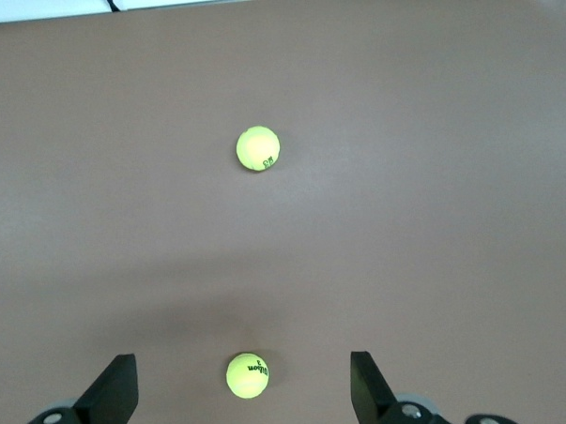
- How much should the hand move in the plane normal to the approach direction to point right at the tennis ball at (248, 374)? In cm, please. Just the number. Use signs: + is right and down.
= [-1.6, 21.1]
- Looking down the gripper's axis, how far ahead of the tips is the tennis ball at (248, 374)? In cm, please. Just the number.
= 36.9
